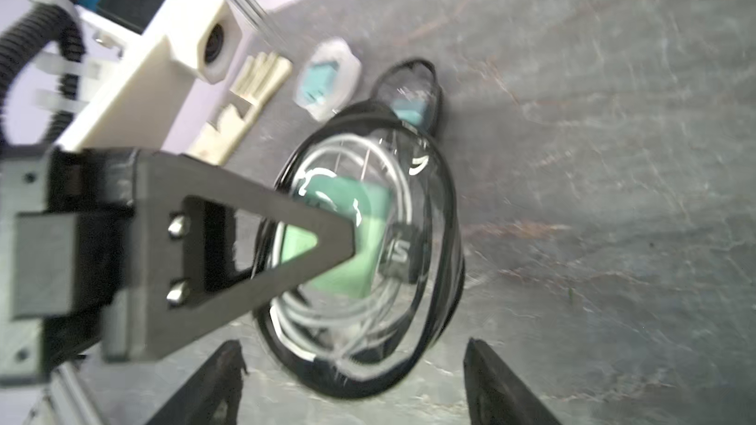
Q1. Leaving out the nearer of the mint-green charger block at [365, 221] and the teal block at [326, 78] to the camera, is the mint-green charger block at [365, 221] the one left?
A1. No

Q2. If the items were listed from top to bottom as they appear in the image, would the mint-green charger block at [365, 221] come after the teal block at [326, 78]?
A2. Yes

